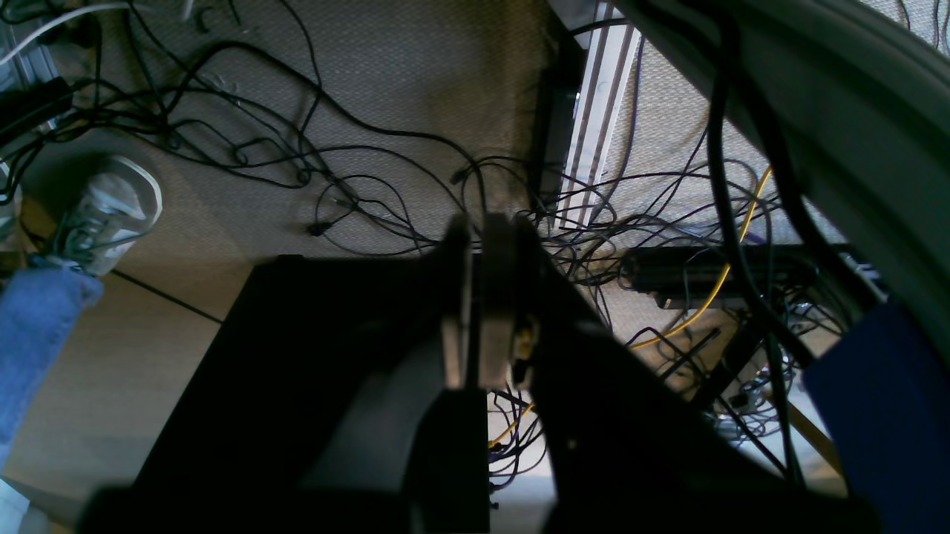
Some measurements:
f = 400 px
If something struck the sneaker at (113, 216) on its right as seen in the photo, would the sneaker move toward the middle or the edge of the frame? the edge
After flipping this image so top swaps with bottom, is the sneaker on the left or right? left
